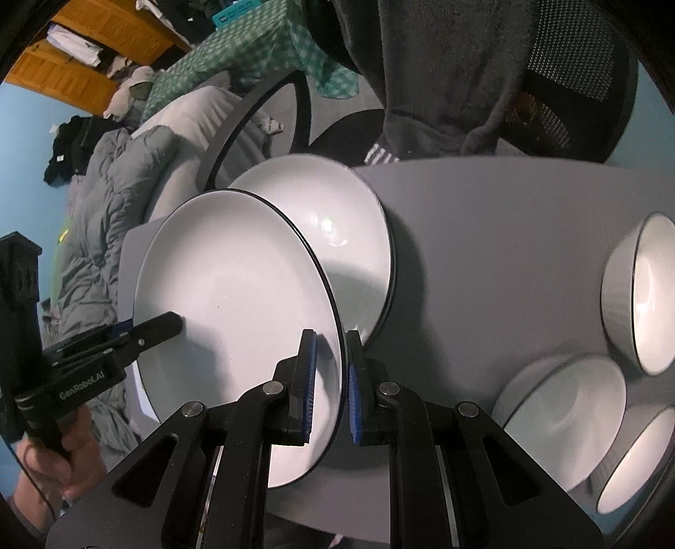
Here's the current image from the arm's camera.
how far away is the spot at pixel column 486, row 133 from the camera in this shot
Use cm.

27

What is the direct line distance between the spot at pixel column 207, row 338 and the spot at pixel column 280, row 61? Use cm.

134

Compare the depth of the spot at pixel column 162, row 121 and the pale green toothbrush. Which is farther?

not in frame

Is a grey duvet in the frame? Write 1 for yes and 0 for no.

1

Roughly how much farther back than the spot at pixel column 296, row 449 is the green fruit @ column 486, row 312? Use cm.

green fruit not visible

